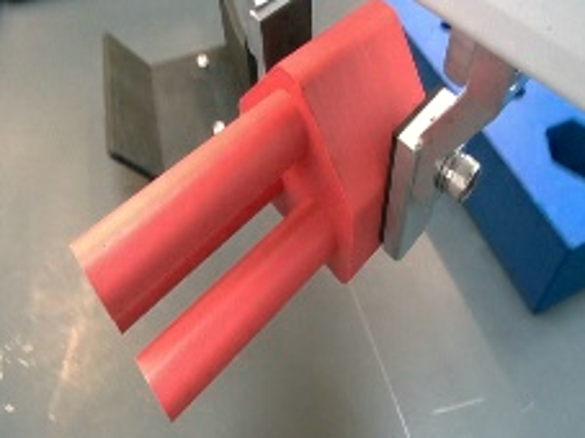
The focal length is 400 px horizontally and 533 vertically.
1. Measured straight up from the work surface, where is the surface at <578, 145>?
3.8 cm
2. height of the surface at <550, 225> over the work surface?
4.7 cm
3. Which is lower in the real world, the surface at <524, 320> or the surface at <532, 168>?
the surface at <524, 320>
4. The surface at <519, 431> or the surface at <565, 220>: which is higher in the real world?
the surface at <565, 220>
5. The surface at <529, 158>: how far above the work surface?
5.0 cm
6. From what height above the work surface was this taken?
21.0 cm
